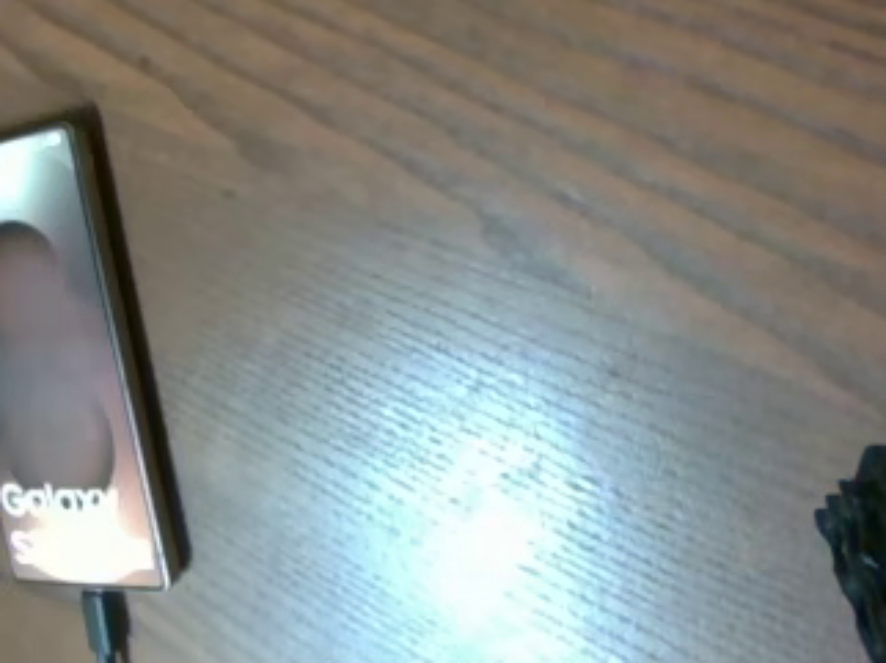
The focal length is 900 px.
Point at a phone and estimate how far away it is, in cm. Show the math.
Pixel: (34, 273)
Endpoints: (8, 139), (100, 586)
Size in pixels = sqrt((100 - 8)^2 + (586 - 139)^2) = 456 px
Real size: about 16.0 cm
Distance = focal length * real size / size in pixels = 900 * 16.0 / 456 = 31.6 cm
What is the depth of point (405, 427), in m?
0.27
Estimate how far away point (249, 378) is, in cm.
28.7
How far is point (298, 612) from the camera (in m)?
0.29
